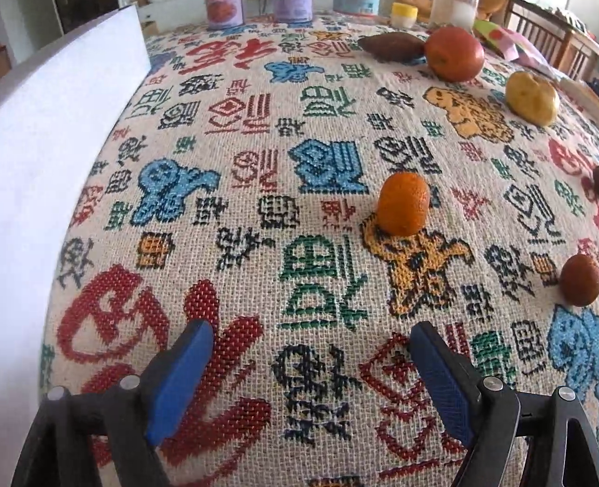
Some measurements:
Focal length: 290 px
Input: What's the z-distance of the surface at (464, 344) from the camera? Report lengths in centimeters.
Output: Approximately 11.2 cm
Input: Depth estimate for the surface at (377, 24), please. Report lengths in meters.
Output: Approximately 0.383 m
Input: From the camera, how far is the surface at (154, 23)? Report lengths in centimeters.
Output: Approximately 187.8 cm
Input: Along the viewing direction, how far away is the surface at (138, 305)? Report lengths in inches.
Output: Approximately 4.9 in
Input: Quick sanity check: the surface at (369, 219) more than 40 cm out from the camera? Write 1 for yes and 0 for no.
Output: 0
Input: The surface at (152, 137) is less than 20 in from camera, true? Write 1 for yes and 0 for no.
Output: 1
